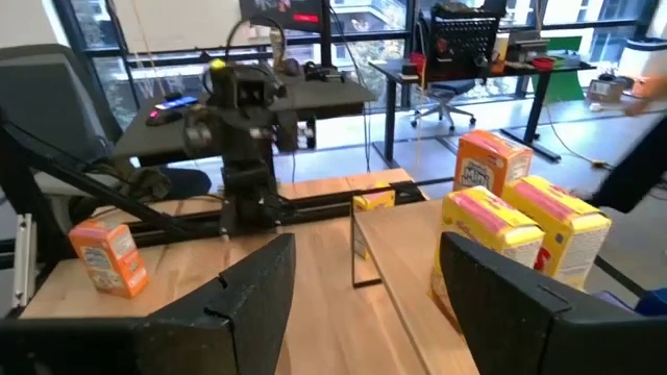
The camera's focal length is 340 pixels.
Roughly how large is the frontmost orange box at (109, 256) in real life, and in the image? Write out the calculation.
Real size ≈ 13.8 cm
Edge pixels: (92, 220), (130, 297)
Apparent size = √((130 − 92)² + (297 − 220)²) = 86 px
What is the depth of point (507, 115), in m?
3.602
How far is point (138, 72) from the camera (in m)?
2.974
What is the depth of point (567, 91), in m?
3.682
